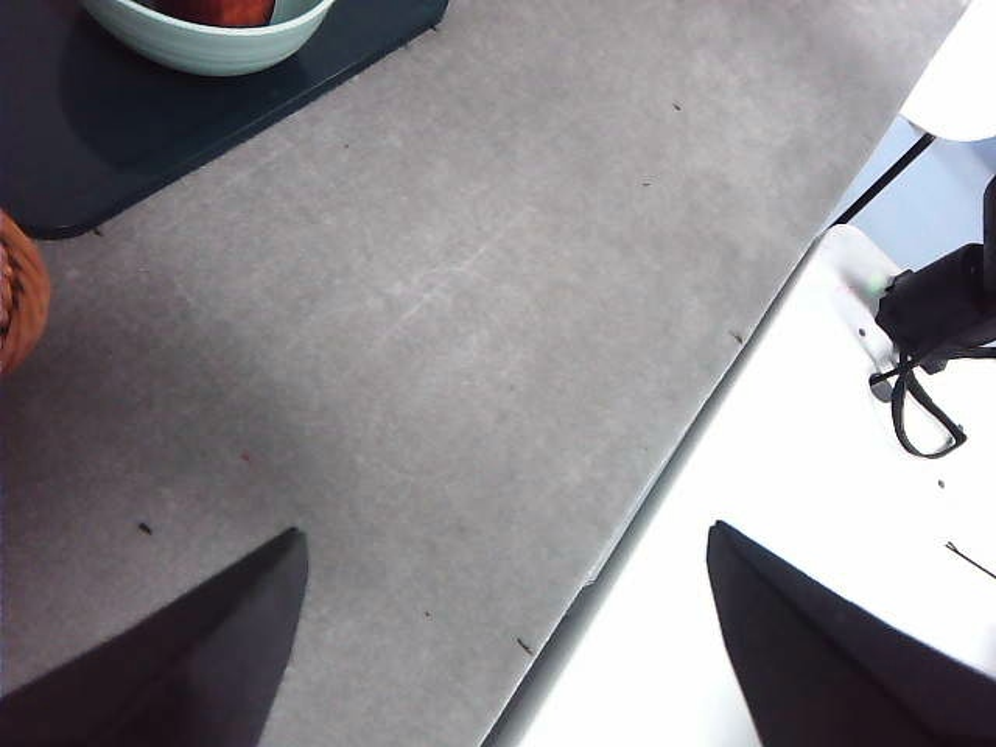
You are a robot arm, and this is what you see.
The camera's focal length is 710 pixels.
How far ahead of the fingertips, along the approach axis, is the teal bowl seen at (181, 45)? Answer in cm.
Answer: ~20.5 cm
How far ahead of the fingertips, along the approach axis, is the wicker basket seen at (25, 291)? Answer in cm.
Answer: ~10.4 cm
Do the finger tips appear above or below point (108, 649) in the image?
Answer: above
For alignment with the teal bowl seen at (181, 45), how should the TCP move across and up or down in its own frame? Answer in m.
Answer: left 0.131 m, then up 0.095 m
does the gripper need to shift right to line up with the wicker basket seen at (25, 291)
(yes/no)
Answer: no
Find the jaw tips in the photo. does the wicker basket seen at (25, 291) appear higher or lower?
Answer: higher
